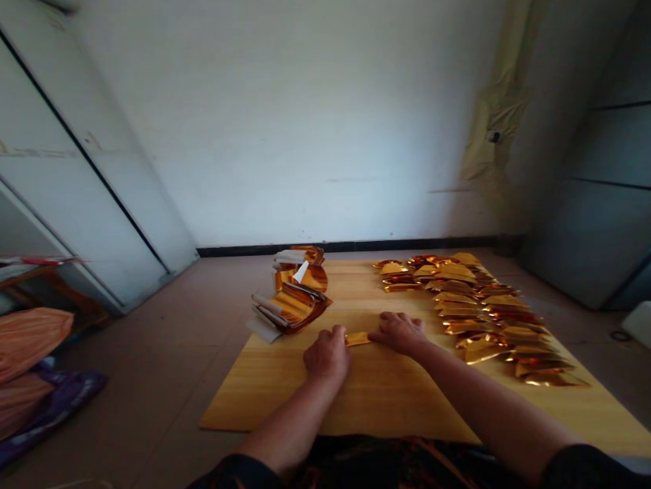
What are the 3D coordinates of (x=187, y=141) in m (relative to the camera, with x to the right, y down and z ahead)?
(-0.862, -0.846, 1.646)

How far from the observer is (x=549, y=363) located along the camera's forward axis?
1.216 feet

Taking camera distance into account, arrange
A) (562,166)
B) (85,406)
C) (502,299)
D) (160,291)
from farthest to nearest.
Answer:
(160,291)
(562,166)
(85,406)
(502,299)

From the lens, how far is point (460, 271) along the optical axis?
637 millimetres

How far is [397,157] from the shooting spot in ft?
5.280

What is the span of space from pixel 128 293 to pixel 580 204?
2487mm

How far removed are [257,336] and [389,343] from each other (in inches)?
10.99

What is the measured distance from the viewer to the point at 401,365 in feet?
1.332

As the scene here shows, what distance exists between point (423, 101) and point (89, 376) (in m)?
2.362

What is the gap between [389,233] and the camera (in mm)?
1909

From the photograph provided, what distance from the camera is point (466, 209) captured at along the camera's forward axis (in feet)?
5.656

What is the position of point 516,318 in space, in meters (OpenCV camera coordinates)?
(0.402, 0.206, 0.481)

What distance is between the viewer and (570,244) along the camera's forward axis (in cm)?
120.8

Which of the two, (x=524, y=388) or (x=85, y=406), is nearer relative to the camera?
(x=524, y=388)

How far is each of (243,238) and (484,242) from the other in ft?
6.339

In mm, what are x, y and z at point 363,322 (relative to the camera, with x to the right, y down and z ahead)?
(84, 226, 518)

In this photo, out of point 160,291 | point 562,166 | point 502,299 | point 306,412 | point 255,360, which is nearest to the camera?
point 306,412

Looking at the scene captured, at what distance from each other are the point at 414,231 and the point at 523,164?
81.1 cm

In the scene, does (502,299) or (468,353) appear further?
(502,299)

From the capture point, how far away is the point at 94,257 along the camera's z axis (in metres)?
1.345

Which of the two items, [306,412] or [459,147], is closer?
[306,412]

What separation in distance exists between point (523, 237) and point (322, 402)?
1870 mm

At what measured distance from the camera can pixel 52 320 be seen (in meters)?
1.032
